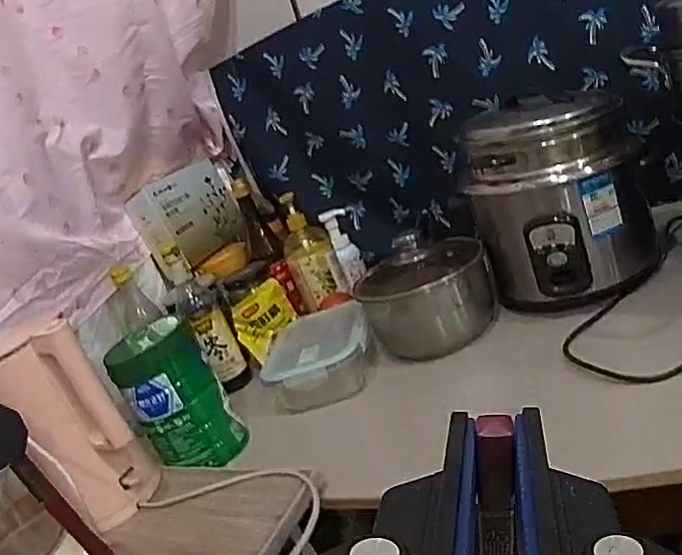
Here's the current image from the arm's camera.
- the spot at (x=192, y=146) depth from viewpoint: 46.6 in
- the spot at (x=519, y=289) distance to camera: 31.1 in
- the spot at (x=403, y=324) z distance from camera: 31.8 in
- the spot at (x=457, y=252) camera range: 32.1 in
